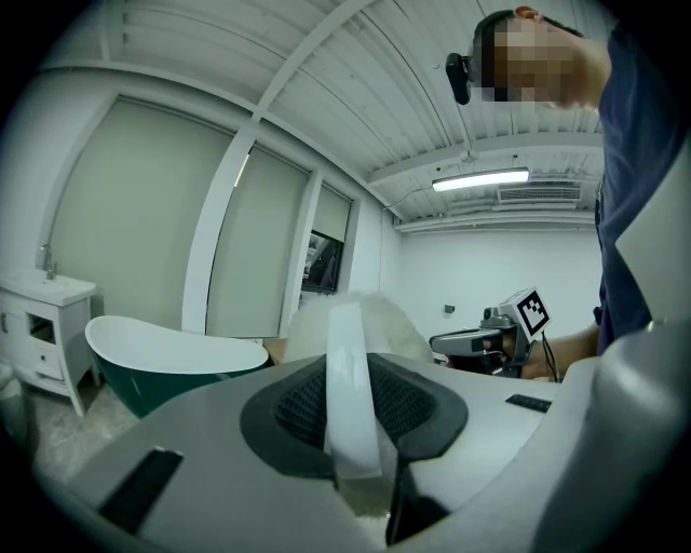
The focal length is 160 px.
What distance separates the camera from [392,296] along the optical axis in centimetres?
322.2

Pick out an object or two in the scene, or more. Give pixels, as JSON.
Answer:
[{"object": "flat white handle", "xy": [347, 401]}]

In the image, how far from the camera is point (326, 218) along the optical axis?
222.4 cm

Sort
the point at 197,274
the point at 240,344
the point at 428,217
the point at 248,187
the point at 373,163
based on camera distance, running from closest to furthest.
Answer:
the point at 197,274, the point at 240,344, the point at 248,187, the point at 373,163, the point at 428,217

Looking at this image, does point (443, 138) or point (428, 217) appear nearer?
point (443, 138)

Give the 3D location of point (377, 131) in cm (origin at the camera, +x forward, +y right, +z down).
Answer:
(146.8, 34.6, -163.3)

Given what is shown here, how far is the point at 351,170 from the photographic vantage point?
77.52 inches

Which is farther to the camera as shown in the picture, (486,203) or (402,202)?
(402,202)

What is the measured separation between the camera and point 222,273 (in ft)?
4.362

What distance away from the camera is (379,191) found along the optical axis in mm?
2451

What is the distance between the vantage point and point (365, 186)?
89.67 inches

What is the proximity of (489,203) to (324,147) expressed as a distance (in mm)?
2582

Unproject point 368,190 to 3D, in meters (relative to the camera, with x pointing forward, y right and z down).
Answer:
(2.358, 0.343, -1.329)

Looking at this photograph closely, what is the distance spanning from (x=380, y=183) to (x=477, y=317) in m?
2.659

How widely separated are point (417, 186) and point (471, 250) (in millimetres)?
1483

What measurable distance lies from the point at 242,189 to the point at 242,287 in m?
1.000

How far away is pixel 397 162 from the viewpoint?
6.188 feet

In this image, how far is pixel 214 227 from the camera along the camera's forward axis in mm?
1140
